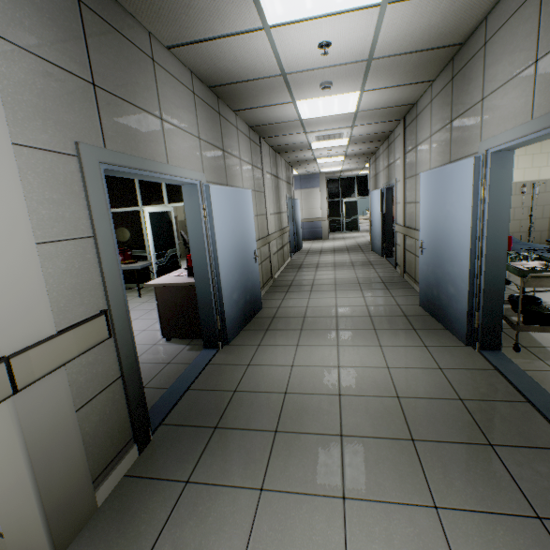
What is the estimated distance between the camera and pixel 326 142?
25.3 feet

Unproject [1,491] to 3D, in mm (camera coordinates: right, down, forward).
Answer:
(-1379, 1090, 1534)

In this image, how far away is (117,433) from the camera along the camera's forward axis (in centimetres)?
207

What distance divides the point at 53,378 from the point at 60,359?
3.9 inches

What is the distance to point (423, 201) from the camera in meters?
4.30

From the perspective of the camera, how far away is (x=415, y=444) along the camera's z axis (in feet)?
6.99

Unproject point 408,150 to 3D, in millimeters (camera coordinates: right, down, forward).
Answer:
(2593, -2416, 5754)

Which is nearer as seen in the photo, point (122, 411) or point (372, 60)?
point (122, 411)

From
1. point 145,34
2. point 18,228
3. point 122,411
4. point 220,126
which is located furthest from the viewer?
point 220,126

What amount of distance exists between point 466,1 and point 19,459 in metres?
4.41

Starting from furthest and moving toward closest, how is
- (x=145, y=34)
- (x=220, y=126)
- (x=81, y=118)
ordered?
(x=220, y=126), (x=145, y=34), (x=81, y=118)

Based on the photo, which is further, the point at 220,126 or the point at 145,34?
the point at 220,126

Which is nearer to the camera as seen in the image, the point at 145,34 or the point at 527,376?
the point at 145,34

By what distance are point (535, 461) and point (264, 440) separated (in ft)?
5.81

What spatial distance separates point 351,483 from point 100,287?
2020mm

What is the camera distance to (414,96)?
4723 mm

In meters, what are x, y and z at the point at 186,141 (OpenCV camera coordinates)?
(-0.95, -1.44, 3.20)

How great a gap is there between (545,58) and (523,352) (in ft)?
8.85

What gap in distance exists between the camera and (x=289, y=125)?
19.0 feet

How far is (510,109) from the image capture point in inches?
98.0

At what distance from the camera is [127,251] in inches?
286

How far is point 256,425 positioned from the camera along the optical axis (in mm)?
2451

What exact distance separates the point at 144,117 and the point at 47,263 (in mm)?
1539
